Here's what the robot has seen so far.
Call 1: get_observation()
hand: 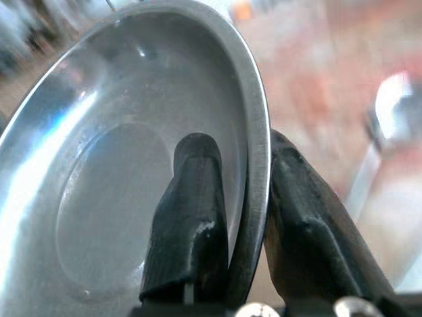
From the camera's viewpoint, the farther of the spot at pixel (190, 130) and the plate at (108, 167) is the plate at (108, 167).
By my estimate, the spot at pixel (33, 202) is 0.17 metres from the camera.
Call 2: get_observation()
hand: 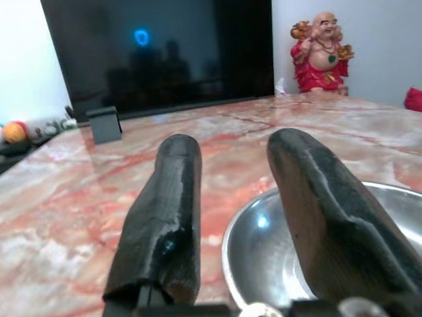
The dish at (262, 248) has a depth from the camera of 0.22 metres.
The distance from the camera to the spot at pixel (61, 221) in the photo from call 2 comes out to 0.33 metres.
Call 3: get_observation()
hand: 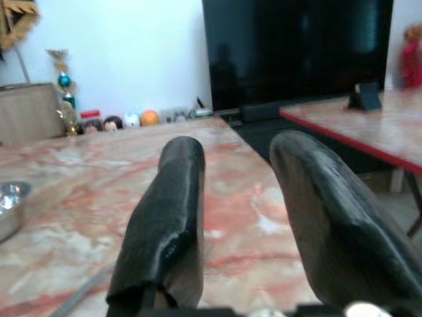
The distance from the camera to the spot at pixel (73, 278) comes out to 0.26 metres.
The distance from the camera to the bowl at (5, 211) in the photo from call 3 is 0.34 metres.
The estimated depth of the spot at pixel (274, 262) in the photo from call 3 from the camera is 0.26 metres.
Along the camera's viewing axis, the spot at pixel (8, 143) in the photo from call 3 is 1.02 metres out.
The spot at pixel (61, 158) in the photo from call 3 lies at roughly 0.69 metres from the camera.
